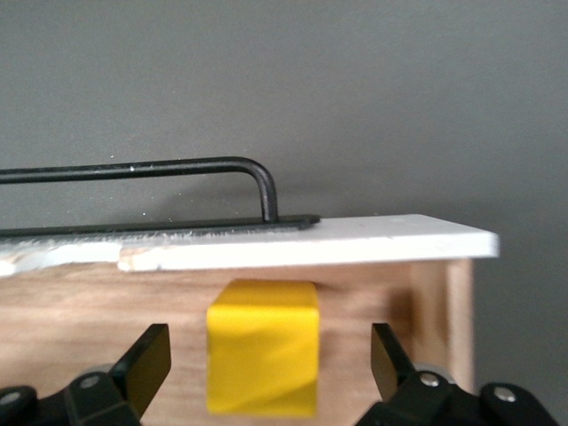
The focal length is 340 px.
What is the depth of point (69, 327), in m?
0.22
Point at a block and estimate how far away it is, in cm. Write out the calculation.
Position in the image: (263, 323)
Endpoints: (208, 348), (318, 348)
Size in pixels = 318 - 208 = 110 px
True size: about 5.0 cm
Distance from the camera = focal length * true size / size in pixels = 340 * 5.0 / 110 = 15.5 cm
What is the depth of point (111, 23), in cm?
29.6
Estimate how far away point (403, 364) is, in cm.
11.5
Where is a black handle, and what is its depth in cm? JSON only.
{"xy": [217, 164], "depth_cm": 16.2}
